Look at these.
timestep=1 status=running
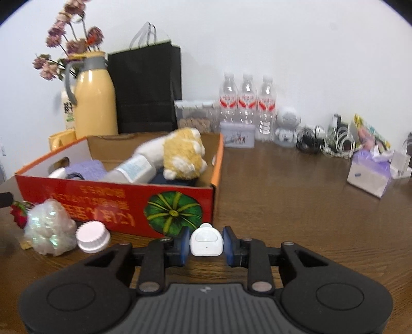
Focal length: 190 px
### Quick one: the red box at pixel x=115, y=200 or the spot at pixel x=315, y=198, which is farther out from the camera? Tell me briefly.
The spot at pixel x=315, y=198 is the farther one.

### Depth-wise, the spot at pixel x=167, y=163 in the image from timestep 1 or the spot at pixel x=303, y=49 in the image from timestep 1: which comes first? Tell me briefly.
Should be the spot at pixel x=167, y=163 in the image from timestep 1.

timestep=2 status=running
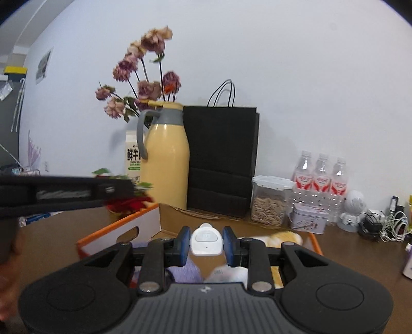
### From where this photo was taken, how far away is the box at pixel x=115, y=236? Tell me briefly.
It's 0.283 m away.

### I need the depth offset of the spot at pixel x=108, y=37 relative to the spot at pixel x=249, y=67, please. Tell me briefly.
Around 0.190 m, I think.

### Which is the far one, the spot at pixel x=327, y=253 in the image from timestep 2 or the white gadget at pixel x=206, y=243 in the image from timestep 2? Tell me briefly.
The spot at pixel x=327, y=253 in the image from timestep 2 is more distant.

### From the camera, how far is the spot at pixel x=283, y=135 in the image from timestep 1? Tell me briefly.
It's 0.583 m away.

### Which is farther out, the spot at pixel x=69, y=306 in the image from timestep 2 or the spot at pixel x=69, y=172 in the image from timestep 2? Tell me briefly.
The spot at pixel x=69, y=172 in the image from timestep 2 lies farther out.

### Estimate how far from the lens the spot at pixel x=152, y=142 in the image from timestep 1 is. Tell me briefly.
Depth: 0.298 m.

